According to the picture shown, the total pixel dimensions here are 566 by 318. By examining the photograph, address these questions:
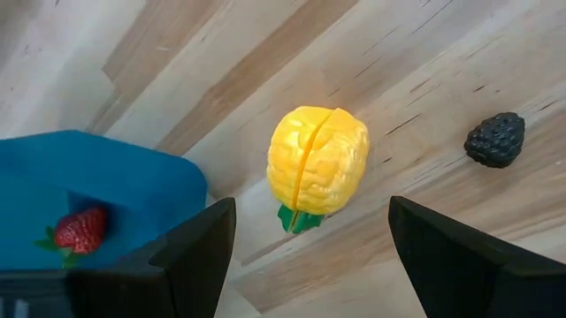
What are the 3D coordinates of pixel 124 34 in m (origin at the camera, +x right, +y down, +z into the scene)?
(-0.094, -0.072, 0.162)

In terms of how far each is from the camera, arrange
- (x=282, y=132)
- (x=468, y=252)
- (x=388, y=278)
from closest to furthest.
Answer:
(x=468, y=252)
(x=282, y=132)
(x=388, y=278)

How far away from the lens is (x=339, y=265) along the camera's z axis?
199 millimetres

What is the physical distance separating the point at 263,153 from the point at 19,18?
16.5 cm

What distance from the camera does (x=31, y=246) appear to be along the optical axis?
201 mm

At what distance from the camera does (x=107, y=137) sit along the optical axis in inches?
7.51

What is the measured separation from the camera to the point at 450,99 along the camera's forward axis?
147mm

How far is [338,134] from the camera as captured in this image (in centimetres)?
12.3

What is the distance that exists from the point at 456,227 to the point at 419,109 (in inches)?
3.55

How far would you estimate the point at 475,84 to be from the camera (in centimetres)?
14.2

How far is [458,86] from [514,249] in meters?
0.103

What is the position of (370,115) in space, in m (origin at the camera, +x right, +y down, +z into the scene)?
(0.045, -0.024, 0.157)

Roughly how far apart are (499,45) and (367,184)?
9.5 cm

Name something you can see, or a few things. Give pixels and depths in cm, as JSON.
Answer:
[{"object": "strawberry", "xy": [80, 227], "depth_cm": 19.4}, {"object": "yellow lemon", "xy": [319, 159], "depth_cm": 12.3}, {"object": "small black berry", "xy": [495, 140], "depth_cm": 13.3}]

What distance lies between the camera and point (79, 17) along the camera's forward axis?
0.163 metres

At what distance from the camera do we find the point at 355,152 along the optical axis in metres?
0.124

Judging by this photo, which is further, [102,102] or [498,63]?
[102,102]

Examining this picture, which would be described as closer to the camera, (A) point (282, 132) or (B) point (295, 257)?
(A) point (282, 132)
